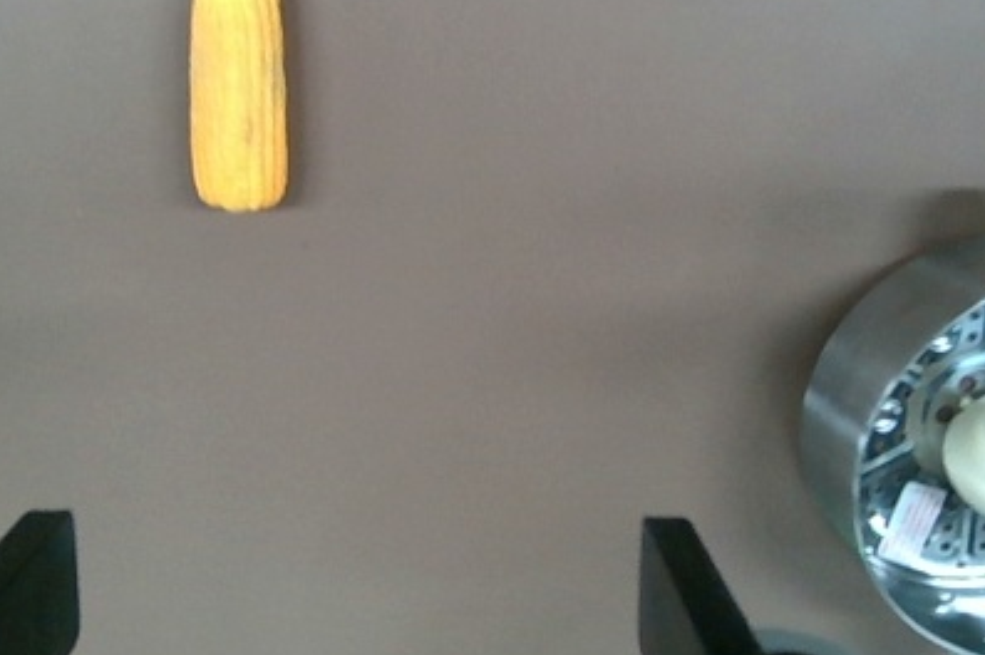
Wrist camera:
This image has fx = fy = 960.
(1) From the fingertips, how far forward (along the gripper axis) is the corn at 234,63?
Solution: Approximately 13.5 in.
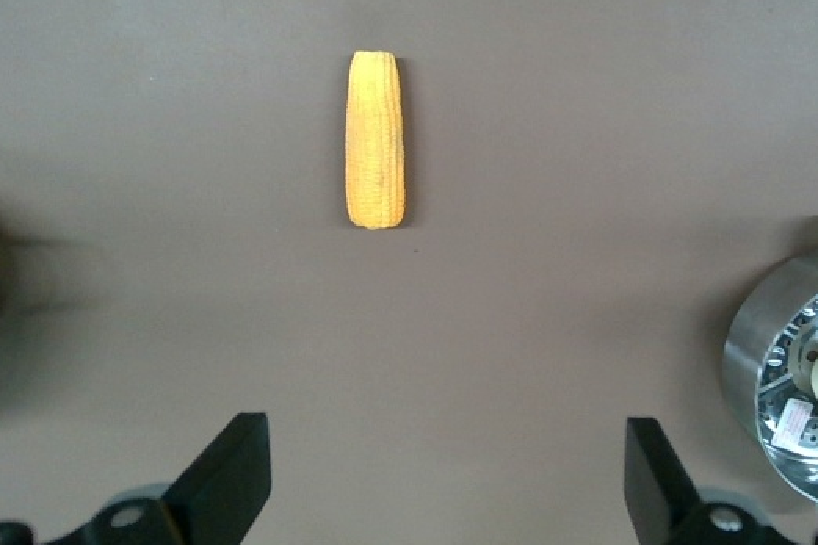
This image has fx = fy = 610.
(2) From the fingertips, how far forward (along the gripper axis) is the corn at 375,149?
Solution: Approximately 14.1 in.
